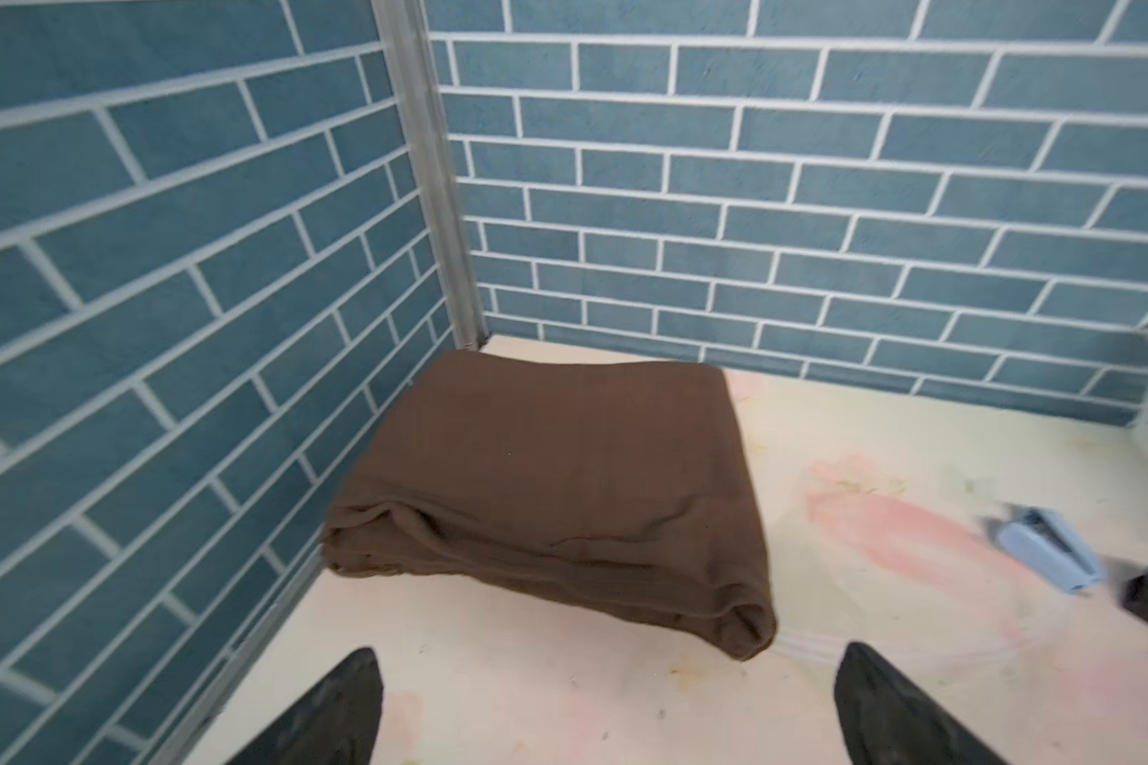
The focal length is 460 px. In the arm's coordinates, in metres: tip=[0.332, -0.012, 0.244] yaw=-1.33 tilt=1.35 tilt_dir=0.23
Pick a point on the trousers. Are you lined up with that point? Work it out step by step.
Trousers: pixel (556, 475)
Spot straight below the gripper: below the image
Error right in the image ~ -0.032 m
Error up in the image ~ 0.236 m
Image right, in the arm's axes = (cos(yaw), sin(yaw)) = (cos(-1.33), sin(-1.33)) = (0.238, -0.971)
Image up, in the arm's axes = (-sin(yaw), cos(yaw)) = (0.971, 0.238)
Move = error right * image right + error up * image up = -0.032 * (0.238, -0.971) + 0.236 * (0.971, 0.238) = (0.222, 0.087) m
Goal = tip + move = (0.332, -0.012) + (0.222, 0.087) = (0.554, 0.075) m
Length of the move = sqrt(0.222**2 + 0.087**2) = 0.238 m
Lined up (within 0.02 m)? 0.238 >= 0.02, so no
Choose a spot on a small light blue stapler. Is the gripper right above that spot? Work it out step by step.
Small light blue stapler: pixel (1048, 547)
Spot straight below the gripper: below the image
Error right in the image ~ 0.360 m
Error up in the image ~ 0.164 m
Image right, in the arm's axes = (cos(yaw), sin(yaw)) = (cos(-1.33), sin(-1.33)) = (0.238, -0.971)
Image up, in the arm's axes = (-sin(yaw), cos(yaw)) = (0.971, 0.238)
Move = error right * image right + error up * image up = 0.360 * (0.238, -0.971) + 0.164 * (0.971, 0.238) = (0.245, -0.311) m
Goal = tip + move = (0.332, -0.012) + (0.245, -0.311) = (0.577, -0.323) m
Length of the move = sqrt(0.245**2 + (-0.311)**2) = 0.396 m
Lined up (within 0.02 m)? 0.396 >= 0.02, so no
